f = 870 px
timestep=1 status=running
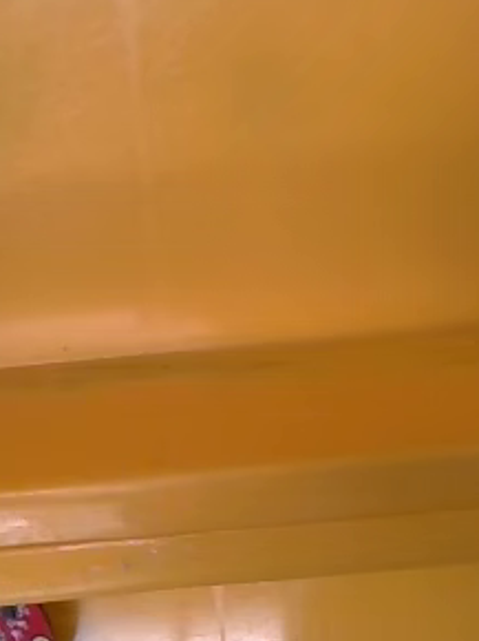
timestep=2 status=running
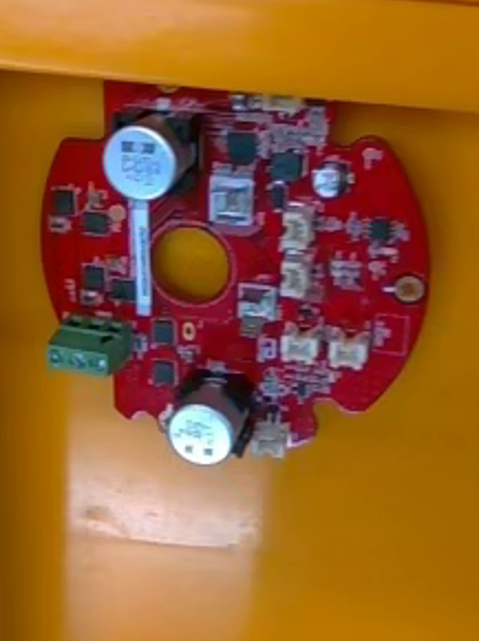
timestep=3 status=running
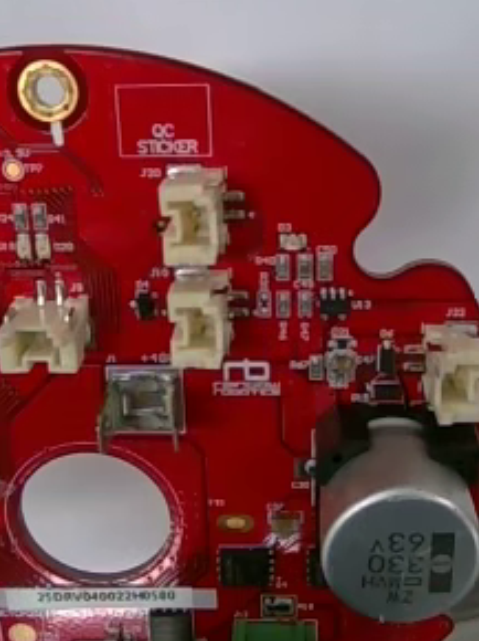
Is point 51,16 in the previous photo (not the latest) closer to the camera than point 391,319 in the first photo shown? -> yes
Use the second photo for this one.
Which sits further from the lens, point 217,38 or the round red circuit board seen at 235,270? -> round red circuit board seen at 235,270
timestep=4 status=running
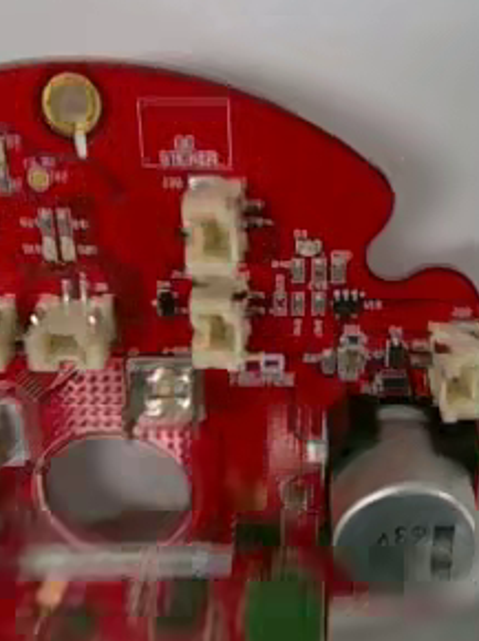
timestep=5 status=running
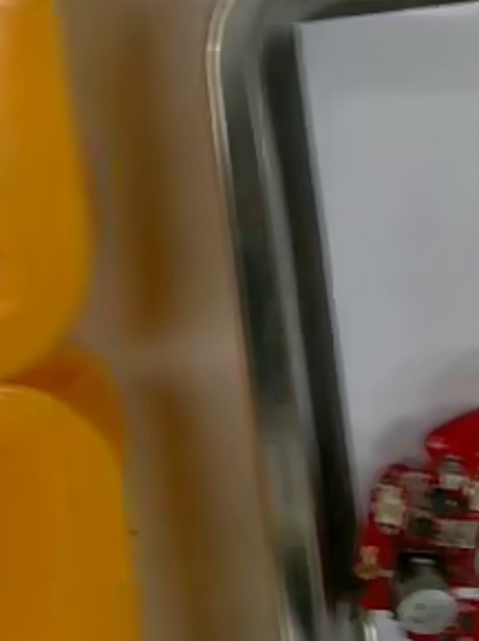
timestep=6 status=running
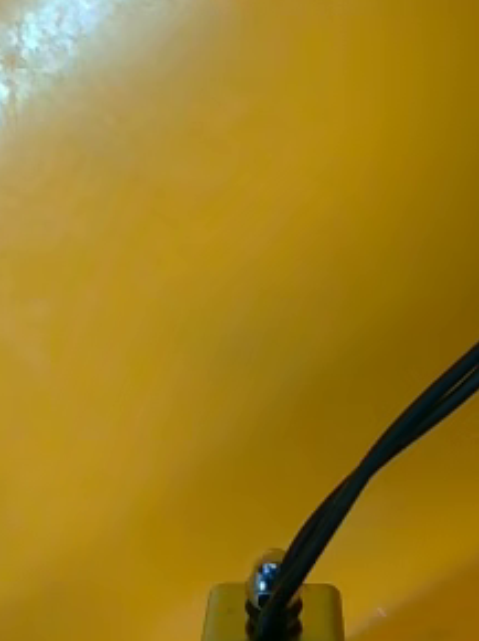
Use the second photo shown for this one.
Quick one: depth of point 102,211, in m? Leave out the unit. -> 0.202
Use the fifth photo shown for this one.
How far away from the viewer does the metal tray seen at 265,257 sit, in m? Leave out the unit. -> 0.216
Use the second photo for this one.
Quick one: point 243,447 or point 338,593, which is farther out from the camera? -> point 338,593
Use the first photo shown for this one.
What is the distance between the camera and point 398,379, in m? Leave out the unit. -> 0.230
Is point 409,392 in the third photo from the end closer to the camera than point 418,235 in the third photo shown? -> yes
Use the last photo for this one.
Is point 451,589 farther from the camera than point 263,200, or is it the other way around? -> point 451,589
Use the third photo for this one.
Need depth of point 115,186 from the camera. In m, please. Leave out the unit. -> 0.097
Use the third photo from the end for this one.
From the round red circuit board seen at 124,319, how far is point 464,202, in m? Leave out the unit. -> 0.043
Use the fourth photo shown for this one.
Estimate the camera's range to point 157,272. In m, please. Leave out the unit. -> 0.096
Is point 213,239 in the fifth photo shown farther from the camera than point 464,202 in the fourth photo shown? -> yes
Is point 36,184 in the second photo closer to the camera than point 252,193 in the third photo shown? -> no
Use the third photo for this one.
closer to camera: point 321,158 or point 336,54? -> point 321,158
